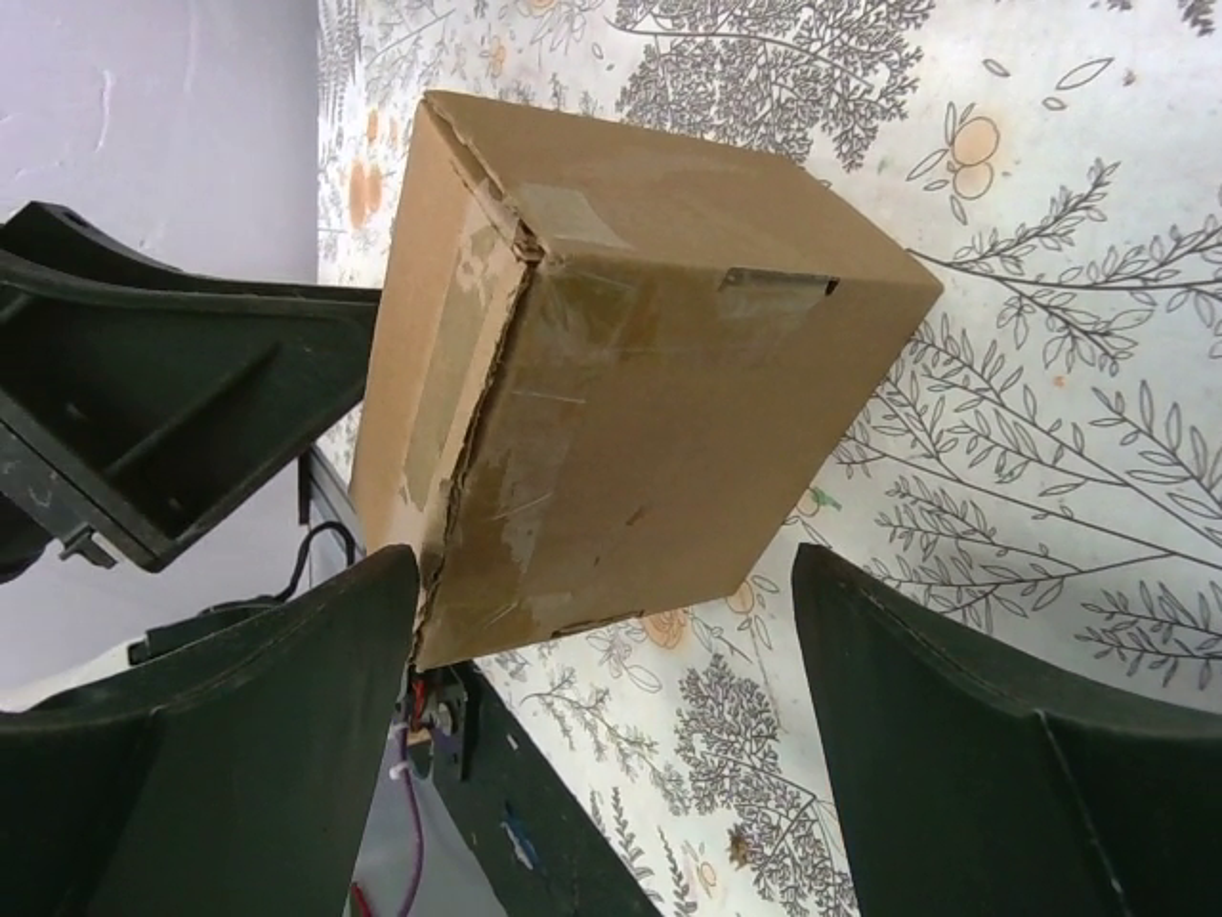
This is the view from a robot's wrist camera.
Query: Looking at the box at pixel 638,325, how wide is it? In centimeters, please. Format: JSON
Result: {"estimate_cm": 11.3}
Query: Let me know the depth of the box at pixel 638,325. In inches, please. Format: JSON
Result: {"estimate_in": 5.0}
